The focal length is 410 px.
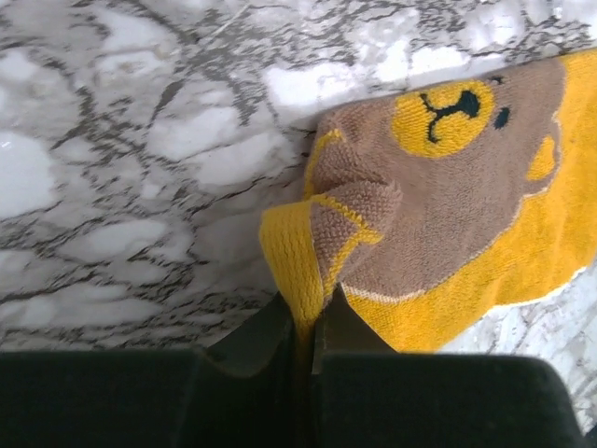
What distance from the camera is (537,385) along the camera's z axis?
3.1cm

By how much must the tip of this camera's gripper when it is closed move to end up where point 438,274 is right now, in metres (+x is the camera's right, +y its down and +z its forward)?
(0.059, 0.002, 0.028)

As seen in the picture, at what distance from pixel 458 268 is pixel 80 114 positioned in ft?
0.52

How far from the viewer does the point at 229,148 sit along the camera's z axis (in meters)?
0.12

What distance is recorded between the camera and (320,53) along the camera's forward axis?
0.13m

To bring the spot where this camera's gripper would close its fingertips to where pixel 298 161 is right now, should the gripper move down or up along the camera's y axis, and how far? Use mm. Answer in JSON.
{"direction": "up", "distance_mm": 41}

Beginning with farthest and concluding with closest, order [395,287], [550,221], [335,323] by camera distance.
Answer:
[550,221] > [395,287] > [335,323]

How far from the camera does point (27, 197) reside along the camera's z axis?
10.5 cm

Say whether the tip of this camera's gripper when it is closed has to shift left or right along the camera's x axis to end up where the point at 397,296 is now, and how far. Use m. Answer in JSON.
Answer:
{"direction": "right", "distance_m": 0.037}

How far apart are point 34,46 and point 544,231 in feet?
0.76

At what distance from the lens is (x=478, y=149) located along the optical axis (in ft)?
0.54

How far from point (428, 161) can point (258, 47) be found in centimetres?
7.6

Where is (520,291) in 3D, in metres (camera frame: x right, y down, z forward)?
(0.126, 0.038, 0.219)

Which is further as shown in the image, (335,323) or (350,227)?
(350,227)

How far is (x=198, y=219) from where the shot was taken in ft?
0.42

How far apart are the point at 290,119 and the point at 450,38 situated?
76 mm

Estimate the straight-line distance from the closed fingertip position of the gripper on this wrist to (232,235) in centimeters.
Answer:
3.4

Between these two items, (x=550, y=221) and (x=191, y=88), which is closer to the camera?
(x=191, y=88)

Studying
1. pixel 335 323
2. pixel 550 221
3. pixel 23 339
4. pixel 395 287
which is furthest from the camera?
pixel 550 221

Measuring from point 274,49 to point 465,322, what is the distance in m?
0.16

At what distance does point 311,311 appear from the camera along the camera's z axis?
0.10 meters

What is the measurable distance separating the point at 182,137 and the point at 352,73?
0.06 meters

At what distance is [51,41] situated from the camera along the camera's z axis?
3.86 inches

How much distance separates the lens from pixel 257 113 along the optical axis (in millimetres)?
126

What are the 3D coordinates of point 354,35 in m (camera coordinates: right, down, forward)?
(0.019, -0.063, 0.134)

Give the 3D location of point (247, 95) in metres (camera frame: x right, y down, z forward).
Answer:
(-0.015, -0.038, 0.123)
